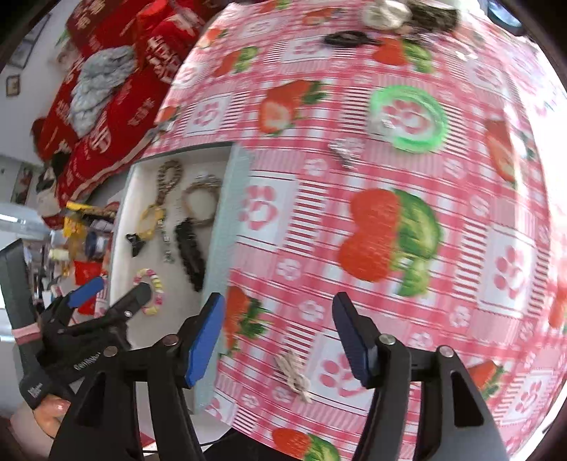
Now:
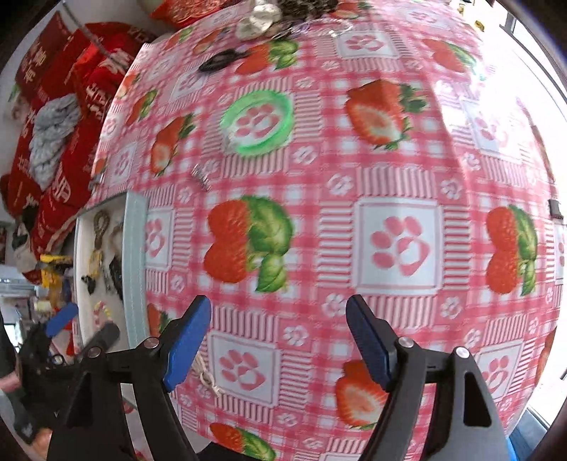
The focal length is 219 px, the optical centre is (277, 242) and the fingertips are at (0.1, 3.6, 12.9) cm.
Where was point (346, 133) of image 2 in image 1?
[484, 160]
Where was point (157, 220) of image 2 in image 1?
[267, 187]
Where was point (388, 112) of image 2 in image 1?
[511, 153]
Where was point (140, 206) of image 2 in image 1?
[246, 165]
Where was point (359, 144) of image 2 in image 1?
[494, 174]
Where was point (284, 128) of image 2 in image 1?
[441, 135]
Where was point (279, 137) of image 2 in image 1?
[436, 141]
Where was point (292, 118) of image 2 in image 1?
[444, 127]
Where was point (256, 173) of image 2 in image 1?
[408, 170]
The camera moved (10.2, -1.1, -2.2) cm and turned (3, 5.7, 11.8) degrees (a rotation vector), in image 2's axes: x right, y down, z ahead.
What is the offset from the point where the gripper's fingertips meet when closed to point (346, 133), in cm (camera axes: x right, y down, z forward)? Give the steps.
In image 1: (484, 160)
Lens distortion: too large to triangulate
Depth by eye ≈ 16.7 cm
Right of the camera ≈ 6.0 cm
Down from the camera ≈ -9.5 cm
From the fingertips = (right, down, depth) − fingertips = (6.0, -9.5, 16.7) − (0.1, 3.6, 12.9) = (5.9, -13.1, 3.8) cm
Would closing now pinch that exact spot? no
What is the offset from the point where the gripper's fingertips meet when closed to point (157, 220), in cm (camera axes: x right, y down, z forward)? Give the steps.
In image 1: (267, 187)
Lens distortion: too large to triangulate
Depth by eye ≈ 22.9 cm
Right of the camera ≈ -14.2 cm
Down from the camera ≈ -2.5 cm
From the fingertips = (right, down, depth) − fingertips = (-14.2, -2.5, 22.9) − (0.1, 3.6, 12.9) = (-14.3, -6.1, 10.0) cm
Would closing now pinch that exact spot? no
